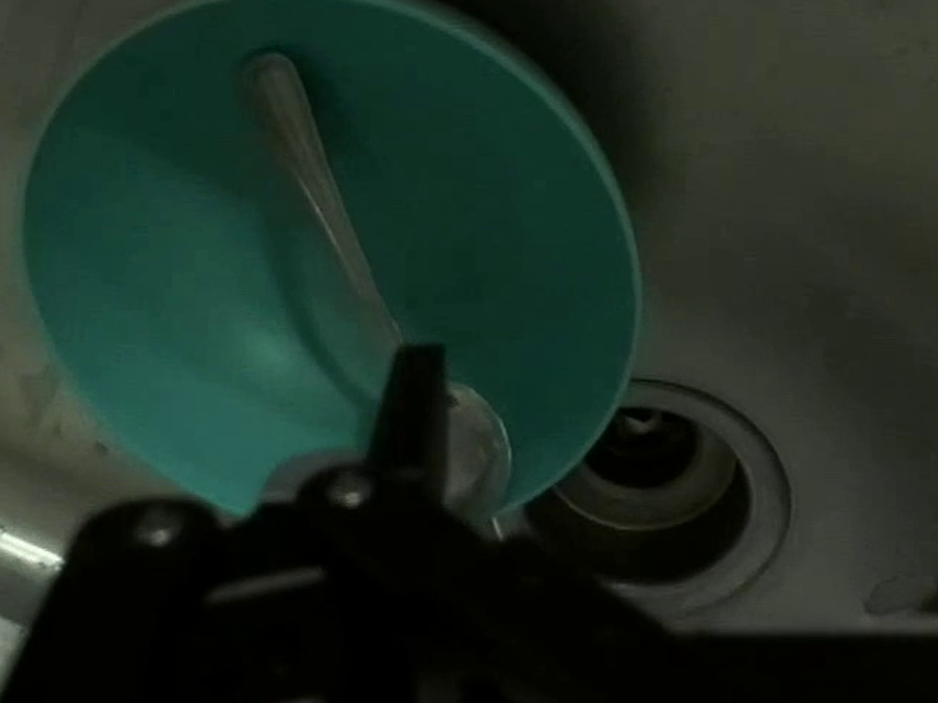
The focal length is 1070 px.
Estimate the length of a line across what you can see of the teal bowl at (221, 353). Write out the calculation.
Real span ≈ 16.8 cm
Opposite edges: (24, 251), (632, 238)
Span in pixels = √((632 − 24)² + (251 − 238)²) = 608 px
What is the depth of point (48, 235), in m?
0.301
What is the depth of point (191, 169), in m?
0.334
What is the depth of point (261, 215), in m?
0.351
